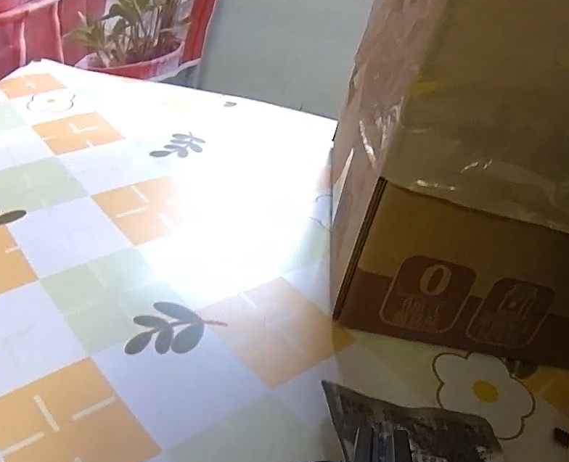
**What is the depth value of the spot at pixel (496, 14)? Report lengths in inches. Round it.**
roughly 6 in

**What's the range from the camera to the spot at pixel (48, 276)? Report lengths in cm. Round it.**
roughly 22 cm

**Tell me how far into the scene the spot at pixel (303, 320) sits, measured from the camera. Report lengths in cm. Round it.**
roughly 23 cm

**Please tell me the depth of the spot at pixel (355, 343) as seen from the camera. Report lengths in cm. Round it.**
roughly 23 cm

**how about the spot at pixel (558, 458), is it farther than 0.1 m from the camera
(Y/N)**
Y

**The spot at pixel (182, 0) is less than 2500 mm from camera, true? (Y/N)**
Y

